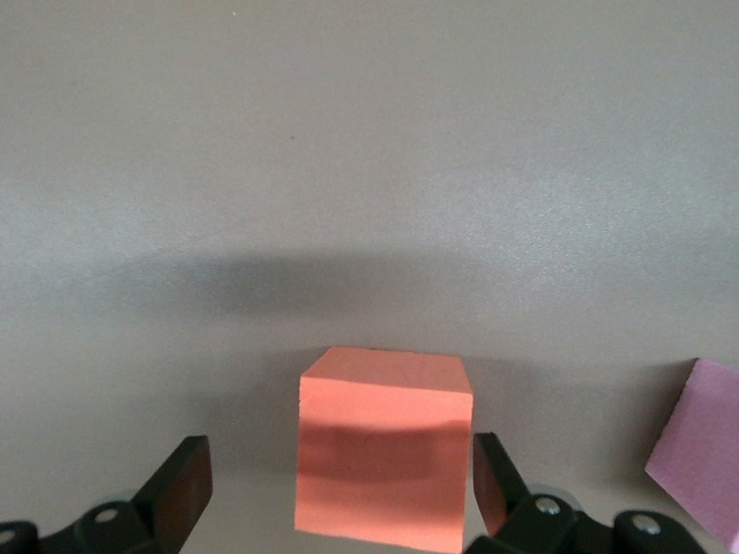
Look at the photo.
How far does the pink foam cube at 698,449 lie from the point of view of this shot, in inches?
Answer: 7.2 inches
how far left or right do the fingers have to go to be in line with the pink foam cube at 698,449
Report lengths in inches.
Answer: Right: 5.7 inches
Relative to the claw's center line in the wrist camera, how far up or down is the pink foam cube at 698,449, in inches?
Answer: Down: 0.5 inches
